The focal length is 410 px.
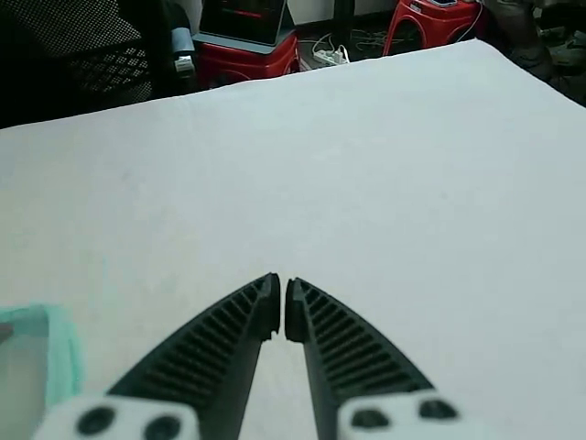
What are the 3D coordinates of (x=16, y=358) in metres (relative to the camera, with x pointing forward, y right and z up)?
(0.235, -0.163, -0.079)

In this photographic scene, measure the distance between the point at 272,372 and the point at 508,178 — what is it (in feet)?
0.865

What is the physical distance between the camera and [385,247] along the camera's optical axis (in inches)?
11.65

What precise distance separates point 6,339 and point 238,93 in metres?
0.305

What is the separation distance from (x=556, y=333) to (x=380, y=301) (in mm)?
108

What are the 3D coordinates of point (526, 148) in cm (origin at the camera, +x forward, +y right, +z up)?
(39.4, 21.3, 6.9)

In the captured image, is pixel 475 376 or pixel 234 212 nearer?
pixel 475 376

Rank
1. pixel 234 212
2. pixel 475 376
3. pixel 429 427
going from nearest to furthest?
1. pixel 429 427
2. pixel 475 376
3. pixel 234 212

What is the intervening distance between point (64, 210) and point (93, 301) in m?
0.096

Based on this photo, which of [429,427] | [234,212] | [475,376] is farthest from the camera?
[234,212]

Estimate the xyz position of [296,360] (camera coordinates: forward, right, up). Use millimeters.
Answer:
(242, -3, -82)

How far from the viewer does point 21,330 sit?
0.813 ft

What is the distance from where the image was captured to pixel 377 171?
35.8 centimetres

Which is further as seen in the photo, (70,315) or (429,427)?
(70,315)

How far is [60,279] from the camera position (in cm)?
27.4

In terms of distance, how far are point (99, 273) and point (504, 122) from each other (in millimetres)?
399

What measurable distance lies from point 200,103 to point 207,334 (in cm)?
36.6

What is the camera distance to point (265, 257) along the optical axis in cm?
28.8

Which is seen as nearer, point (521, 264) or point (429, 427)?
point (429, 427)

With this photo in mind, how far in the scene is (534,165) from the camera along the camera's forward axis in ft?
1.230

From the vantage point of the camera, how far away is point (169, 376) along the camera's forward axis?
0.290 ft

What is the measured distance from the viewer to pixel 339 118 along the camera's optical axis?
41.6 cm

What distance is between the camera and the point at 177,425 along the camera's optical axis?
72 millimetres
